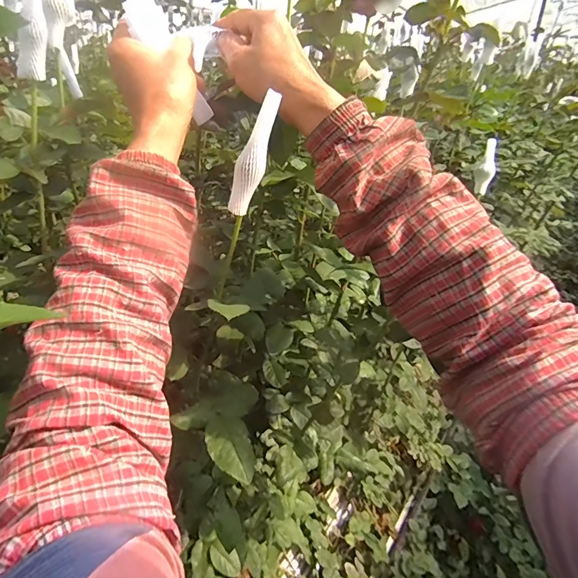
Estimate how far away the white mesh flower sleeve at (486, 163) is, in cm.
69.6
